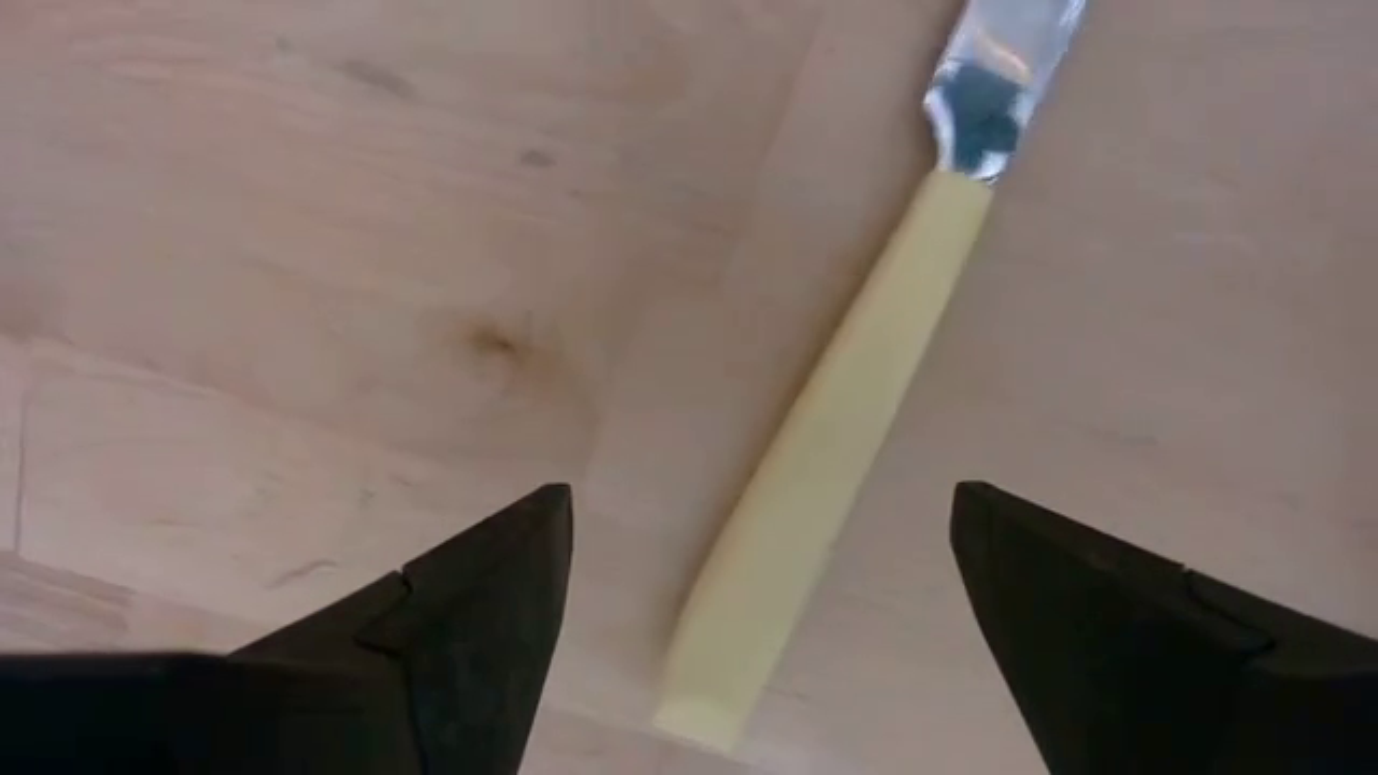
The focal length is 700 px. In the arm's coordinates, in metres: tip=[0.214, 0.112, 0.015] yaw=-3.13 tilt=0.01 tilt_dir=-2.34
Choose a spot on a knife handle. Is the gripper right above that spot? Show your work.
Knife handle: at (767, 560)
Where the gripper would land: (747, 445)
Gap right in the image ≈ 0.005 m
Gap up in the image ≈ -0.025 m
Image right, in the arm's axes = (cos(yaw), sin(yaw)) = (cos(-3.13), sin(-3.13)) = (-1.000, -0.012)
Image up, in the arm's axes = (-sin(yaw), cos(yaw)) = (0.012, -1.000)
Move = gap right · image right + gap up · image up = 0.005 · (-1.000, -0.012) + (-0.025) · (0.012, -1.000) = (-0.005, 0.025) m
Goal = tip + move = (0.214, 0.112) + (-0.005, 0.025) = (0.209, 0.137) m
Length of the move = √((-0.005)² + 0.025²) = 0.025 m
Lined up (within 0.02 m)? 0.025 ≥ 0.02, so no
